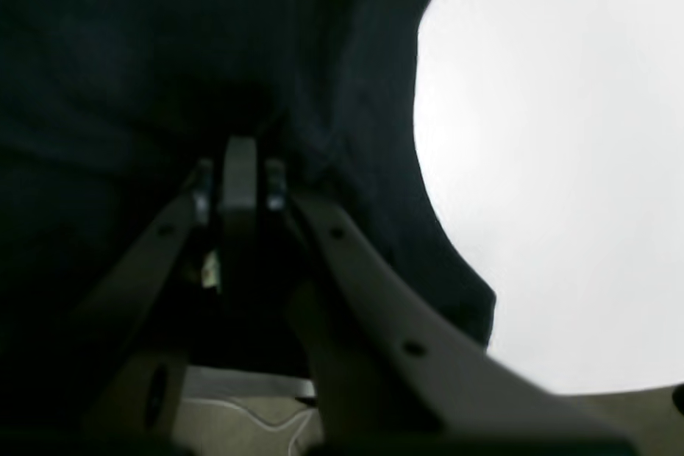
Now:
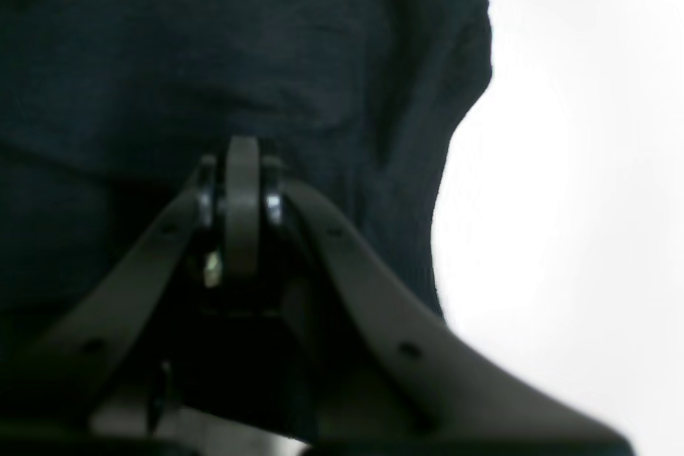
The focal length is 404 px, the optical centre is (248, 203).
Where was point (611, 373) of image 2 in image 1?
[552, 182]
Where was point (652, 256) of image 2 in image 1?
[593, 41]
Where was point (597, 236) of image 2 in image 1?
[527, 27]
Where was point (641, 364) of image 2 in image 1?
[586, 167]
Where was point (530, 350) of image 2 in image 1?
[459, 170]
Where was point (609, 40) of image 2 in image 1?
out of view
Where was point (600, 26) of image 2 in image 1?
out of view
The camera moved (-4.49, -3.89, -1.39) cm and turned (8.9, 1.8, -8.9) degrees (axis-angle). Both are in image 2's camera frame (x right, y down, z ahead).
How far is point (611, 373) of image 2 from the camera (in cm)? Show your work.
In image 1: (552, 182)
Lens distortion: small
Corrected for the turn = (552, 182) rotated by (-8.9, -1.8, 8.9) degrees = (531, 290)
Shift in y = 290 - 373 = -83 px
Pixels from centre = 290 - 203 = 87 px
Depth = (focal length * move down - pixels from centre * move ahead) / shift = (404 * (-3.89) - 87 * (-1.39)) / (-83) = (-1571.56 - (-120.93)) / (-83) = -1450.63 / (-83) = 17.5 cm
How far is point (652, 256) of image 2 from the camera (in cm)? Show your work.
In image 1: (593, 41)
Lens distortion: small
Corrected for the turn = (593, 41) rotated by (-8.9, -1.8, 8.9) degrees = (574, 163)
Shift in y = 163 - 256 = -93 px
Pixels from centre = 163 - 203 = -40 px
Depth = (focal length * move down - pixels from centre * move ahead) / shift = (404 * (-3.89) - (-40) * (-1.39)) / (-93) = (-1571.56 - 55.6) / (-93) = -1627.16 / (-93) = 17.5 cm
